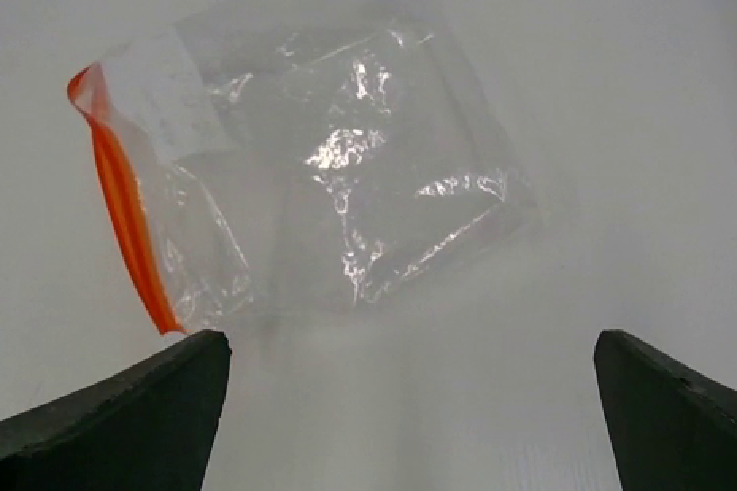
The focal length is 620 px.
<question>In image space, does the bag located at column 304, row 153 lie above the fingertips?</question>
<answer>yes</answer>
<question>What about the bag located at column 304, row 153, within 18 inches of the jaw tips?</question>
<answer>yes</answer>
